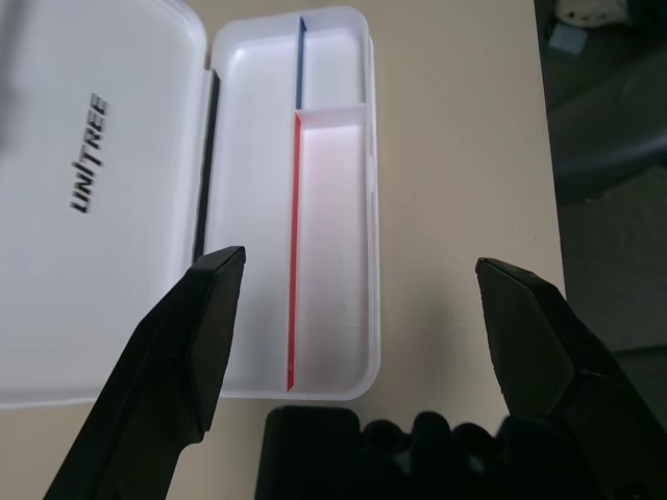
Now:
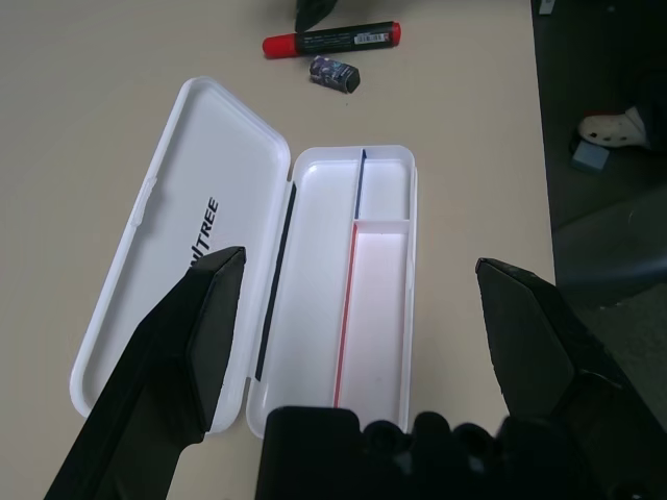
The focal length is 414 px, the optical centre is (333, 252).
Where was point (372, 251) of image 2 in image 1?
[322, 150]
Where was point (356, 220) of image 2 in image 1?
[299, 111]
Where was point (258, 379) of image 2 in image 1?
hidden
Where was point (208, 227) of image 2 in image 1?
[96, 136]
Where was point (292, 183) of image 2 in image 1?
[212, 73]
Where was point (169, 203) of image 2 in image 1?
[25, 103]
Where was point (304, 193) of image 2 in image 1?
[232, 85]
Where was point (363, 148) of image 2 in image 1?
[300, 16]
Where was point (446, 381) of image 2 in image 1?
[424, 300]
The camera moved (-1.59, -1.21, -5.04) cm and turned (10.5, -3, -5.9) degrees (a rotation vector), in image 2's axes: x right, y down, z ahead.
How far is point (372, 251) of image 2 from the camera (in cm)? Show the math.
Same point in image 1: (322, 150)
Lens distortion: small
With the camera's turn undone = (322, 150) rotated by (-10.5, 3, 5.9) degrees = (350, 228)
Disparity in y = 228 - 251 = -23 px
Pixels from centre = 228 - 252 = -24 px
Depth = (focal length * move down - pixels from centre * move ahead) / disparity = (414 * (-1.21) - (-24) * (-5.04)) / (-23) = (-500.94 - 120.96) / (-23) = -621.9 / (-23) = 27.0 cm
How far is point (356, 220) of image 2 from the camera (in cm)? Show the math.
Same point in image 1: (299, 111)
Lens distortion: small
With the camera's turn undone = (299, 111) rotated by (-10.5, 3, 5.9) degrees = (332, 190)
Disparity in y = 190 - 220 = -30 px
Pixels from centre = 190 - 252 = -62 px
Depth = (focal length * move down - pixels from centre * move ahead) / disparity = (414 * (-1.21) - (-62) * (-5.04)) / (-30) = (-500.94 - 312.48) / (-30) = -813.42 / (-30) = 27.1 cm
